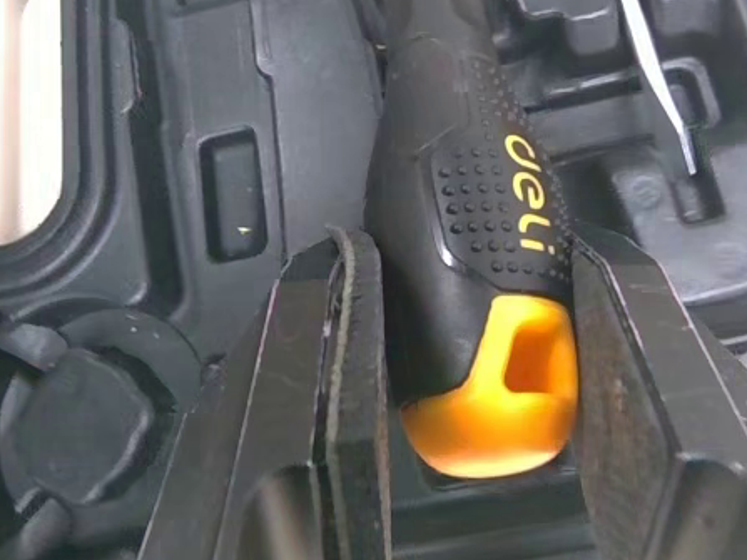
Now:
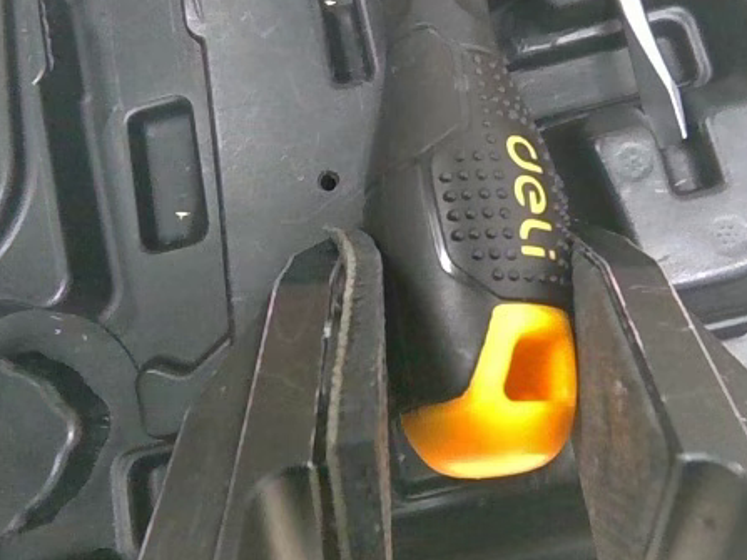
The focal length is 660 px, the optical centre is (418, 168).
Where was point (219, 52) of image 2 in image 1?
[284, 89]
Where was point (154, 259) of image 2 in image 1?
[219, 269]
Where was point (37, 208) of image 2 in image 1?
[124, 219]
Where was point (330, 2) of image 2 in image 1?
[381, 46]
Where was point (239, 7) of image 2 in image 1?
[303, 50]
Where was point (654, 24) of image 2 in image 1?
[668, 72]
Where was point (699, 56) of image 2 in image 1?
[708, 101]
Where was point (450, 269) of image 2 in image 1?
moved
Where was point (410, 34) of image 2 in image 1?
moved
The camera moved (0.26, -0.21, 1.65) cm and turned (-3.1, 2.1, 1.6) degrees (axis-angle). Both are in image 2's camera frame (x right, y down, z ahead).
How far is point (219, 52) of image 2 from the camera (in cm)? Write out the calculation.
Same point in image 1: (284, 89)
Lens distortion: small
With the camera's turn undone = (284, 89) rotated by (3.1, -2.1, -1.6) degrees = (255, 56)
Disparity in x = 255 - 219 = 36 px
Pixels from centre = 255 - 418 = -163 px
Depth = (focal length * move right - pixels from centre * move ahead) / disparity = (660 * 0.26 - (-163) * 1.65) / 36 = (171.6 - (-268.95)) / 36 = 440.55 / 36 = 12.2 cm
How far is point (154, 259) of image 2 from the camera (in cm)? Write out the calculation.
Same point in image 1: (219, 269)
Lens distortion: small
With the camera's turn undone = (219, 269) rotated by (3.1, -2.1, -1.6) degrees = (196, 240)
Disparity in x = 196 - 154 = 42 px
Pixels from centre = 196 - 418 = -222 px
Depth = (focal length * move right - pixels from centre * move ahead) / disparity = (660 * 0.26 - (-222) * 1.65) / 42 = (171.6 - (-366.3)) / 42 = 537.9 / 42 = 12.8 cm
